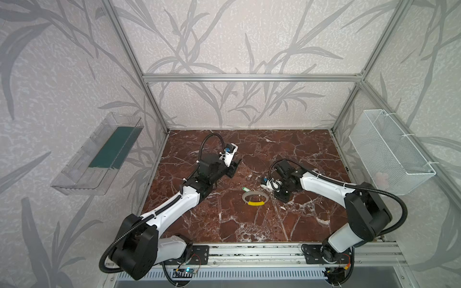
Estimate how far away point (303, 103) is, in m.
1.127
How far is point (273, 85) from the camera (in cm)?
102.9
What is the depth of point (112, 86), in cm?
77.9
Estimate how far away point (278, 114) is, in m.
1.200
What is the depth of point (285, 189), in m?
0.765
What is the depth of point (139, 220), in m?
0.445
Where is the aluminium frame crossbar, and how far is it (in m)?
(147, 77), 0.951 m
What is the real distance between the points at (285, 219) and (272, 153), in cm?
39.7
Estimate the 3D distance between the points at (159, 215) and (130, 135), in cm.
39.5
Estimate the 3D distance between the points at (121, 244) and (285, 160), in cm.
60.0
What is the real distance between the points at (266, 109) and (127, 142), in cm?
80.5
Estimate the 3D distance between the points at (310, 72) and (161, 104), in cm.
90.3
